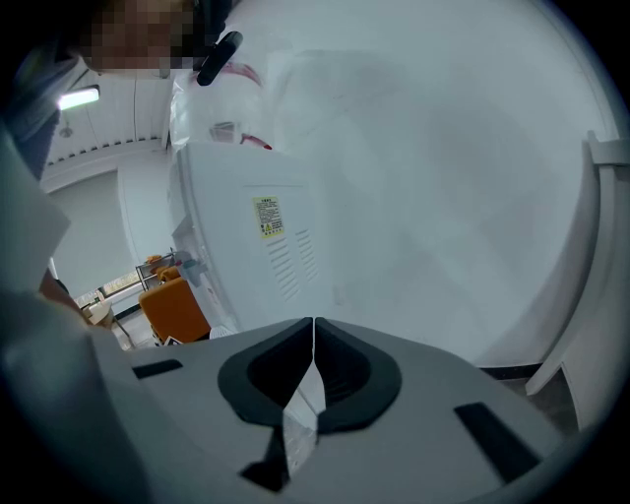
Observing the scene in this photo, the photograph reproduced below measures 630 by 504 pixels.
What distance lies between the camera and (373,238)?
1.200ft

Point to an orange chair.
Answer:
(173, 305)

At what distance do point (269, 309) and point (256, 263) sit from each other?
7.8 cm

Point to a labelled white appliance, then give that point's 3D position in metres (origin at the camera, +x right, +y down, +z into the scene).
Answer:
(271, 246), at (-0.072, -0.004, 0.235)

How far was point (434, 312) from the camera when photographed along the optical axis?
31.8 centimetres

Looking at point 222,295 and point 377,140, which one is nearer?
point 222,295

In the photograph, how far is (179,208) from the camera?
0.554ft

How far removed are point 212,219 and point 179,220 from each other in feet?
0.303

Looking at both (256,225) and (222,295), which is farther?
(256,225)

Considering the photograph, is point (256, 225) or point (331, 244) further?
point (331, 244)

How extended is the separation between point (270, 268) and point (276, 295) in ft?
0.158

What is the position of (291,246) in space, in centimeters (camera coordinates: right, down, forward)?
(-4.5, -0.4, 27.7)

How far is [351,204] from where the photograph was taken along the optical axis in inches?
14.61

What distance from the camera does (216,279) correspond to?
165 millimetres

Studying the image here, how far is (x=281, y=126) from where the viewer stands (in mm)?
409

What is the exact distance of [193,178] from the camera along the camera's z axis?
13.5 cm

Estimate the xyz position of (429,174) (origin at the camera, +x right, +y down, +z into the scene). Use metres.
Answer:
(0.240, -0.156, 0.248)

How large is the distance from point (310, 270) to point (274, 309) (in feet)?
0.404

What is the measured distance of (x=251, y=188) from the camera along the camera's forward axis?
8.00 inches
